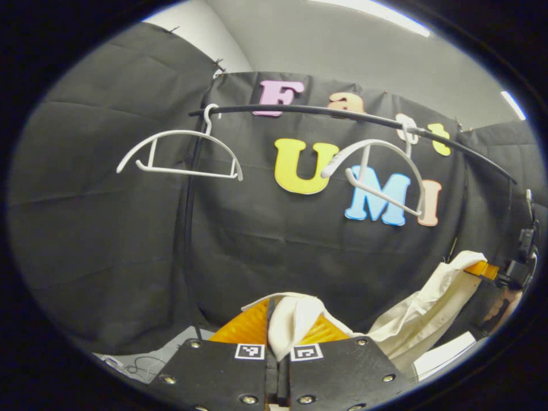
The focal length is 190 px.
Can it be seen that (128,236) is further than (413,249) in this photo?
No

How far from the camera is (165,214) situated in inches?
35.29

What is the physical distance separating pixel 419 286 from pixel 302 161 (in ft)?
3.993

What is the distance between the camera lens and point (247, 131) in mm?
989

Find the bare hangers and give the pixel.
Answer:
[180, 154]

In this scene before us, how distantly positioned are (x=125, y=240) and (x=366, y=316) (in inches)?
57.36

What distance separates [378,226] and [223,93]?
4.444ft

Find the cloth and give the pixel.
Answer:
[414, 319]

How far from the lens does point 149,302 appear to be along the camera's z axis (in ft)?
2.437

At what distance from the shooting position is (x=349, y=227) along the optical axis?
871mm

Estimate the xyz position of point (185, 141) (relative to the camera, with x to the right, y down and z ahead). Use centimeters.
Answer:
(-54.5, -44.6, 96.6)

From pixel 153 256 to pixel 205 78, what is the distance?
1347 mm

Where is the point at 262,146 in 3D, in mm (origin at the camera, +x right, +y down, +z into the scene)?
(-63, -375, 972)

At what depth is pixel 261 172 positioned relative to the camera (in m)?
0.957

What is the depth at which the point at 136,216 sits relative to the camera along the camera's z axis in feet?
2.321

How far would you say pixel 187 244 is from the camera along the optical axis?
47.8 centimetres

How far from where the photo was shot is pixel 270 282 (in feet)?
2.976

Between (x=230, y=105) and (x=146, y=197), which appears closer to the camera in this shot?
(x=146, y=197)
